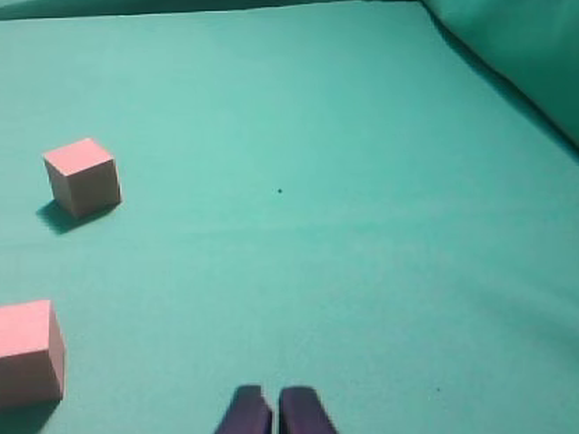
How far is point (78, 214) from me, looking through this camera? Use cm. Approx. 38.6 centimetres
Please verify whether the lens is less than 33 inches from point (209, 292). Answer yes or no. Yes
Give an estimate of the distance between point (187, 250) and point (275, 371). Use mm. Approx. 98 millimetres
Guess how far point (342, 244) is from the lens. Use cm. Approx. 36.6 centimetres
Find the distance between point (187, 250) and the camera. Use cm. Approx. 36.4 centimetres
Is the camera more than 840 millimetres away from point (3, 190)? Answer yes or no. No
